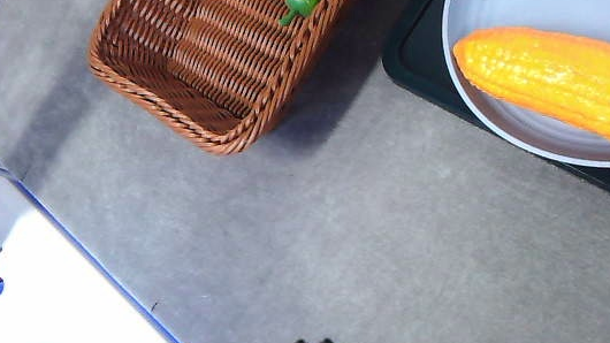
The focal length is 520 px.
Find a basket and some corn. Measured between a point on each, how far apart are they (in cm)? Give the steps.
Basket: pixel (191, 42), depth: about 44.9 cm
Corn: pixel (605, 88), depth: about 26.4 cm
Gap across the image: about 26.8 cm
Depth gap = 44.9 - 26.4 = 18.5 cm
Distance = sqrt(gap across the image^2 + depth gap^2) = sqrt(26.8^2 + 18.5^2) = 32.6 cm
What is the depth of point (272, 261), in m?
0.38
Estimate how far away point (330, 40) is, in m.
0.40
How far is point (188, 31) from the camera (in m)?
0.45
